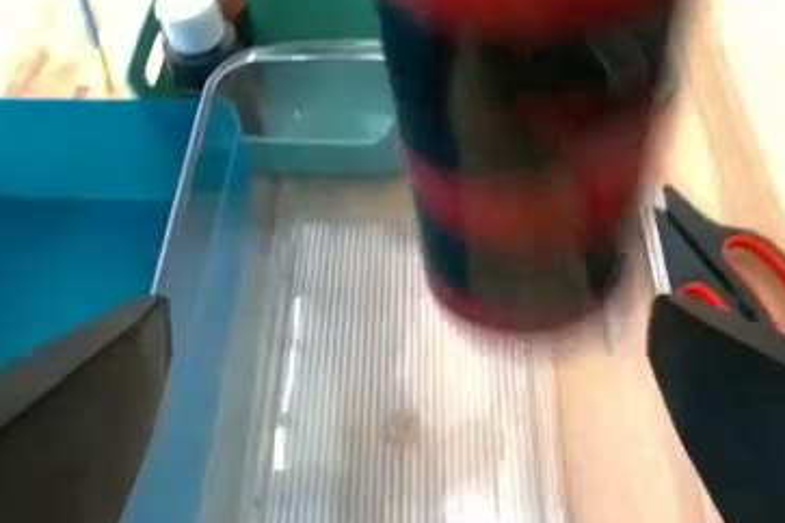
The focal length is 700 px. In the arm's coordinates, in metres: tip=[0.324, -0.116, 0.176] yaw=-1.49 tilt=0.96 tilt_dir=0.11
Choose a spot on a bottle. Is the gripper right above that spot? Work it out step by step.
Bottle: pixel (539, 85)
Going straight down, the gripper lands at: (414, 320)
Error right in the image ≈ 0.011 m
Error up in the image ≈ 0.003 m
Image right, in the arm's axes = (cos(yaw), sin(yaw)) = (cos(-1.49), sin(-1.49)) = (0.081, -0.997)
Image up, in the arm's axes = (-sin(yaw), cos(yaw)) = (0.997, 0.081)
Move = error right × image right + error up × image up = 0.011 × (0.081, -0.997) + 0.003 × (0.997, 0.081) = (0.004, -0.011) m
Target = tip + move = (0.324, -0.116) + (0.004, -0.011) = (0.328, -0.127) m
Distance to move = √(0.004² + (-0.011)²) = 0.012 m
Lined up (within 0.02 m)? 0.012 < 0.02, so yes
